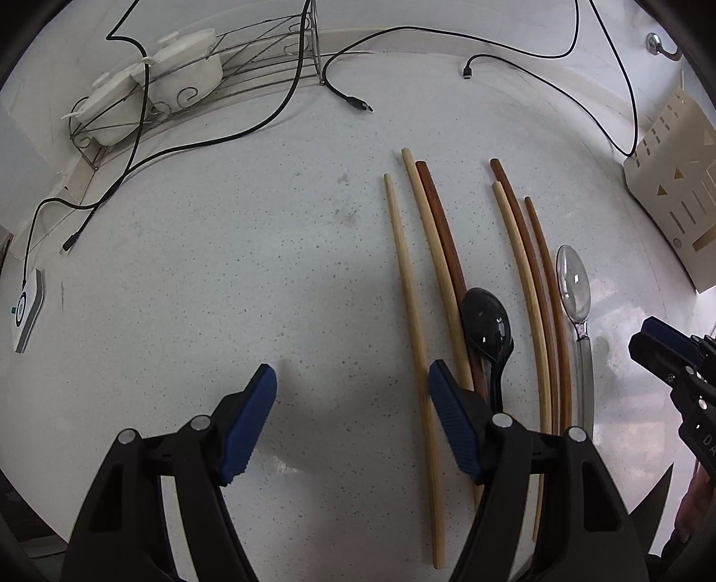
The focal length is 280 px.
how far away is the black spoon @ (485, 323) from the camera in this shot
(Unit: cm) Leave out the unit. 12.6
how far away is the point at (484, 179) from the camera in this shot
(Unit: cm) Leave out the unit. 17.0
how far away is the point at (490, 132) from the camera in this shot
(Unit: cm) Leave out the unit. 19.0
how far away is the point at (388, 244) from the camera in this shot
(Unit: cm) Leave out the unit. 15.4
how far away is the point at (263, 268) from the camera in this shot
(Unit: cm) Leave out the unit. 15.1
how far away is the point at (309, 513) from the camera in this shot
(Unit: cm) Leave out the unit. 10.8
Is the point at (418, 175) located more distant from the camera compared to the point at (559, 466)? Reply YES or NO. YES.
